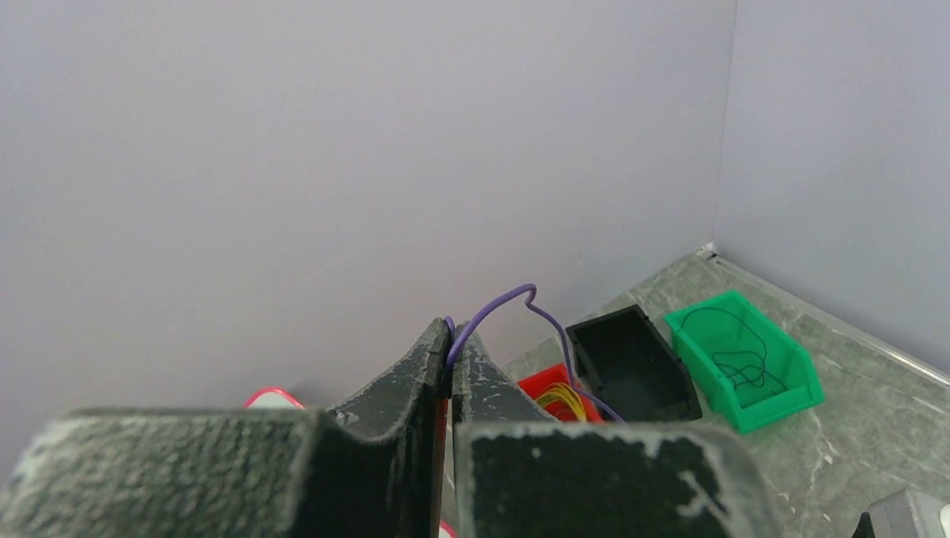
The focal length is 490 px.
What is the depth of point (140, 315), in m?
0.51
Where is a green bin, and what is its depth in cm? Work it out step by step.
Location: (750, 367)
Edges: (718, 295), (770, 422)
Size in pixels = sqrt((770 - 718)^2 + (422 - 295)^2) = 137 px
Actual size: about 18.7 cm
Depth = focal length * actual size / size in pixels = 490 * 18.7 / 137 = 66.9 cm
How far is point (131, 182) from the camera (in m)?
0.45
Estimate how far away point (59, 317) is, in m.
0.47
